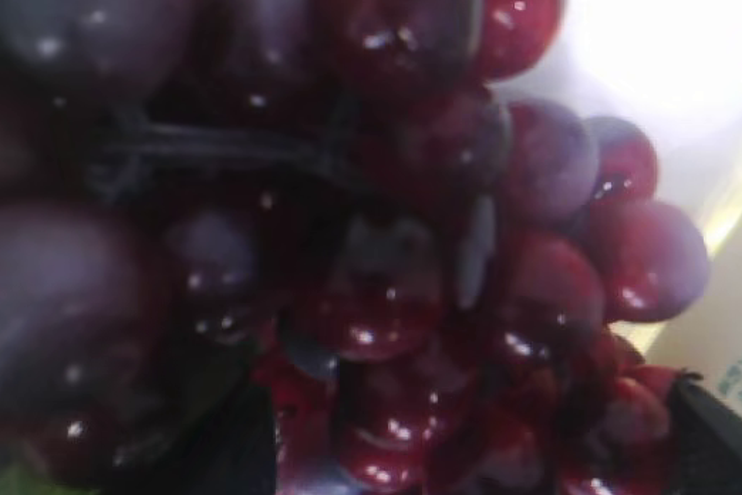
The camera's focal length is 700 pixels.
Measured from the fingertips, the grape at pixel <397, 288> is 49 mm away.
